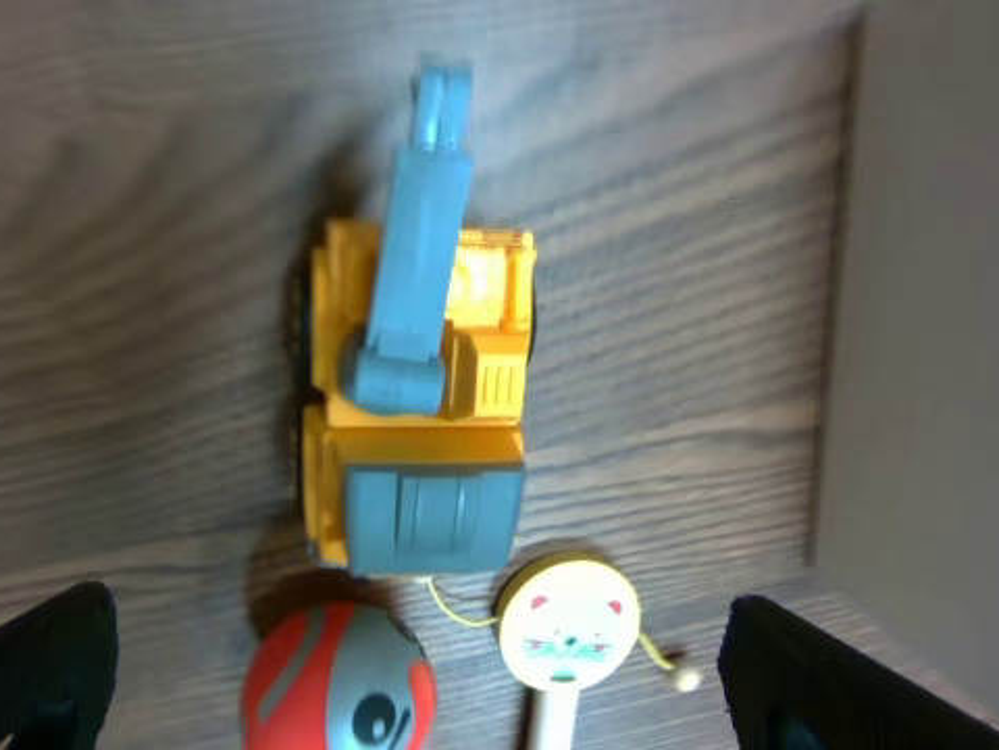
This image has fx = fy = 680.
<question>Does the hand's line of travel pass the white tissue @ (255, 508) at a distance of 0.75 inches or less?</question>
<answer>not found</answer>
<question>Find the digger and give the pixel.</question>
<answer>(419, 446)</answer>
